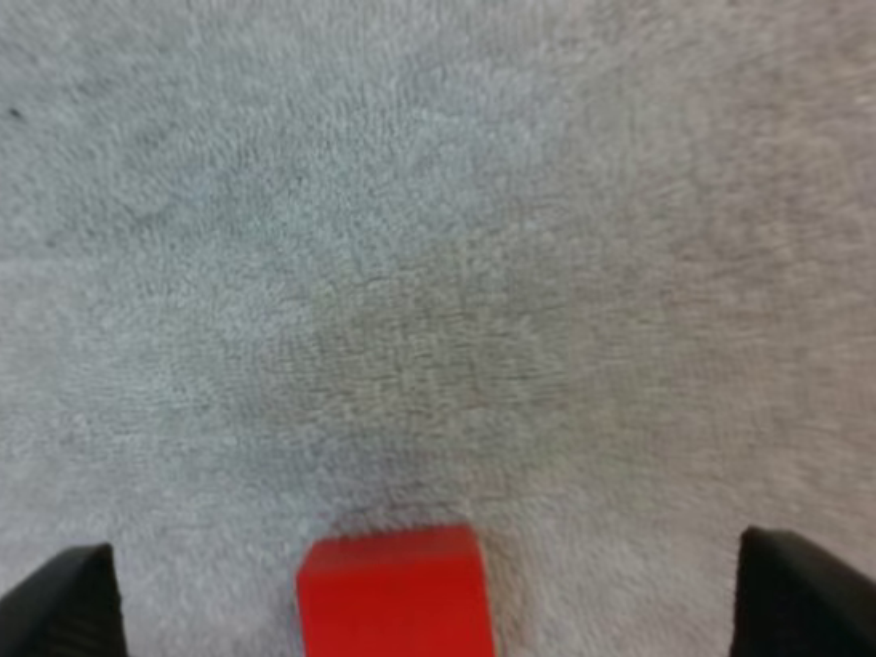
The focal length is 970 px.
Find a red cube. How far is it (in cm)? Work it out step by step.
Pixel: (393, 604)
Edges: (306, 654), (491, 631)
Size in the image = sqrt((491 - 306)^2 + (654 - 631)^2) = 186 px
True size: about 3.9 cm
Distance from the camera = focal length * true size / size in the image = 970 * 3.9 / 186 = 20.3 cm
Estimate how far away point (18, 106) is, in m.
0.245
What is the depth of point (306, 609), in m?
0.204
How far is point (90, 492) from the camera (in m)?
0.244
